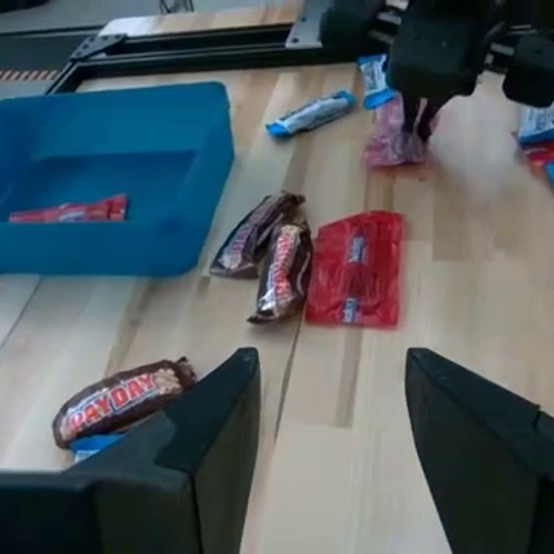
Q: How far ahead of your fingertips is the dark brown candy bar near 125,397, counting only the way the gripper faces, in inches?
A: Approx. 6.5 inches
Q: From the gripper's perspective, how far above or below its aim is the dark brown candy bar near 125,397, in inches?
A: Down: 4.5 inches
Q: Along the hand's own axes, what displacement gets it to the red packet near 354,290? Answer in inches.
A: Right: 1.4 inches, then down: 2.7 inches, then forward: 9.1 inches
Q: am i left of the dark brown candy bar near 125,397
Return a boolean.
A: False
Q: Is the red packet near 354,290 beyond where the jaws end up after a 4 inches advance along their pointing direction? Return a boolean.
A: True
